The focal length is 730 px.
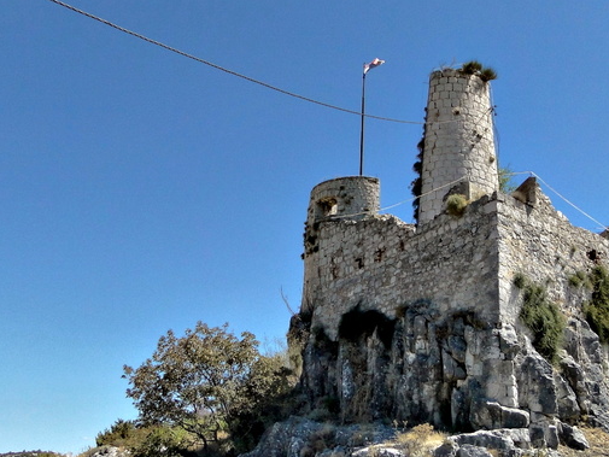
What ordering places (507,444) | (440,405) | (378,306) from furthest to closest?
(378,306)
(440,405)
(507,444)

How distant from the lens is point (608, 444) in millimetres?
15165

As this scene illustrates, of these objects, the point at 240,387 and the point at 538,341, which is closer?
the point at 538,341

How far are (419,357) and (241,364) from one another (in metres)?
5.70

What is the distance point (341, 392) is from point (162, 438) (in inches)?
209

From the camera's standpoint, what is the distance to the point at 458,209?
719 inches

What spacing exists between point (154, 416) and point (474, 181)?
37.3 feet

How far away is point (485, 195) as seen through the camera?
17.7 meters

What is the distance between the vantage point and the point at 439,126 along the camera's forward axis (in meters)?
22.6

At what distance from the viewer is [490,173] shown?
2232 centimetres

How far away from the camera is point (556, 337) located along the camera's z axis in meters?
16.9

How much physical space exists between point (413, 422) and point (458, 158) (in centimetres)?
868

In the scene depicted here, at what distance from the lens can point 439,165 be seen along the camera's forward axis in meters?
22.1

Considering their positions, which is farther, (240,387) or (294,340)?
(294,340)

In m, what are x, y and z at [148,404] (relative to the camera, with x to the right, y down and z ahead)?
(-4.27, 4.82, 20.29)

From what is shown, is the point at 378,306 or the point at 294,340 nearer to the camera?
the point at 378,306

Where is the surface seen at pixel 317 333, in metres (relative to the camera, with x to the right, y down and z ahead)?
(0.40, 3.17, 22.30)

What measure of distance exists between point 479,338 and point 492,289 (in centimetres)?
116

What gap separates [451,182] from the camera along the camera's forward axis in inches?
846

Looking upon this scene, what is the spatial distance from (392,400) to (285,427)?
2.98 metres

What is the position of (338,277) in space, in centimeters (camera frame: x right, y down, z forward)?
(104, 151, 2252)

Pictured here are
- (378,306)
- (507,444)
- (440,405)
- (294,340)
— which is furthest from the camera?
(294,340)

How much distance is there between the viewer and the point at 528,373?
15.7m
